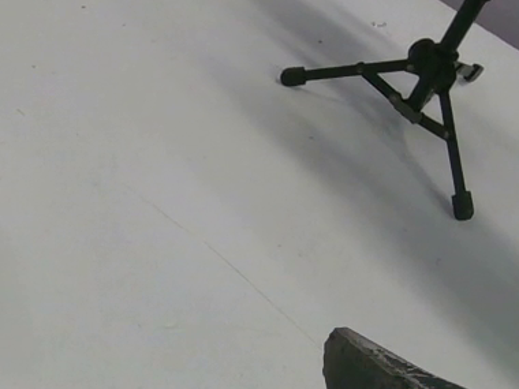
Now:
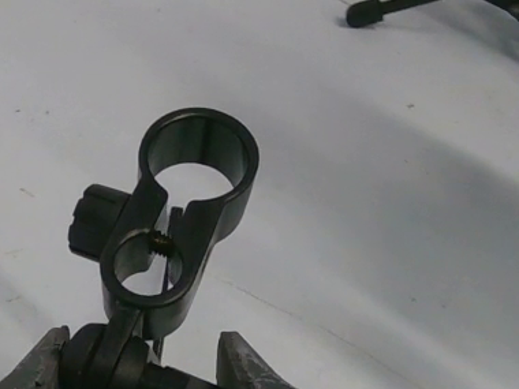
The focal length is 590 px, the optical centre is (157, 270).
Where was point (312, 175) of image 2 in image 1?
[229, 157]
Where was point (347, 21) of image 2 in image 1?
[281, 80]
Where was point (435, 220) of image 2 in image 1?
[308, 204]
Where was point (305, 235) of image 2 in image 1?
[213, 189]
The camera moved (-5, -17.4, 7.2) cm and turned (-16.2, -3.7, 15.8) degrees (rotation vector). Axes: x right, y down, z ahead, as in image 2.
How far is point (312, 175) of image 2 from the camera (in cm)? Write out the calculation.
Same point in image 1: (229, 157)
Lens distortion: small
With the camera's turn undone = (229, 157) rotated by (16.2, 3.7, -15.8) degrees = (215, -55)
Shift in y = -55 - 175 = -230 px
Pixels from centre = -55 - 270 = -325 px
Depth = (focal length * move down - pixels from centre * move ahead) / shift = (590 * (-17.4) - (-325) * 7.2) / (-230) = (-10266 - (-2340)) / (-230) = -7926 / (-230) = 34.5 cm
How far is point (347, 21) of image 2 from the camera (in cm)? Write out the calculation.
Same point in image 1: (281, 80)
Lens distortion: small
With the camera's turn undone = (281, 80) rotated by (16.2, 3.7, -15.8) degrees = (252, -171)
Shift in y = -171 - 21 = -192 px
Pixels from centre = -171 - 270 = -441 px
Depth = (focal length * move down - pixels from centre * move ahead) / shift = (590 * (-17.4) - (-441) * 7.2) / (-192) = (-10266 - (-3175.2)) / (-192) = -7090.8 / (-192) = 36.9 cm
